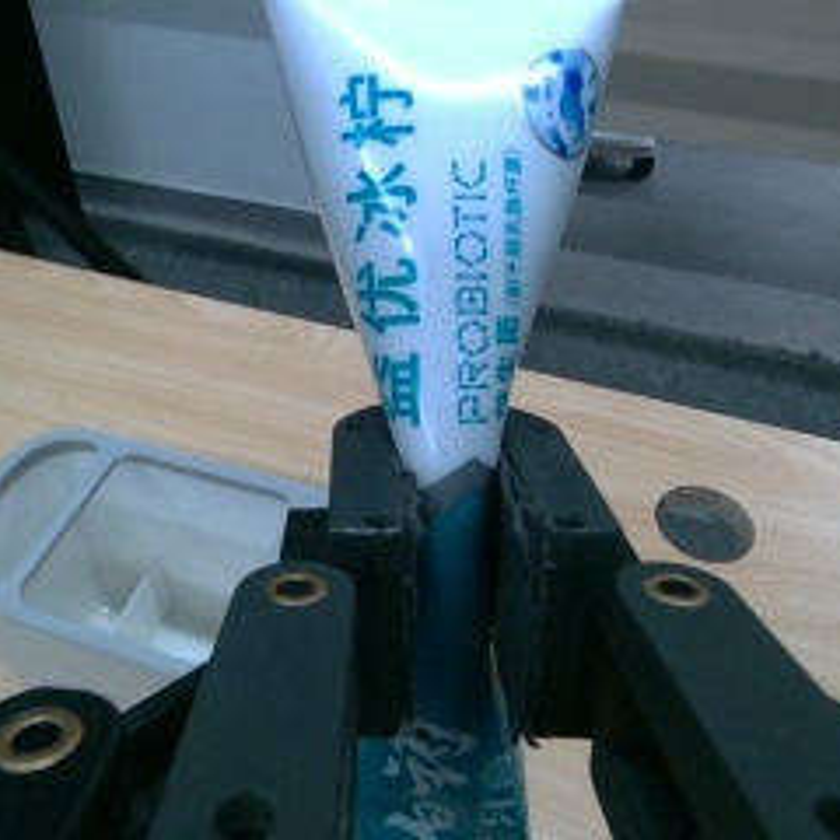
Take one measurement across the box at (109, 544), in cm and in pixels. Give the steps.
Real size ≈ 9.6 cm
Opposite edges: (15, 673), (177, 453)
Size in pixels = sqrt((177 - 15)^2 + (673 - 453)^2) = 273 px
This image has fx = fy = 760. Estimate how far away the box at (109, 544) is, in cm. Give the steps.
Distance from the camera = focal length * real size / size in pixels = 760 * 9.6 / 273 = 26.7 cm
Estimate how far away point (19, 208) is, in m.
1.491
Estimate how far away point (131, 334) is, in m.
0.507
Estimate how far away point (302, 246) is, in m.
1.621
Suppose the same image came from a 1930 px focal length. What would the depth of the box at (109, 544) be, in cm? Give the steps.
Distance from the camera = focal length * real size / size in pixels = 1930 * 9.6 / 273 = 67.9 cm
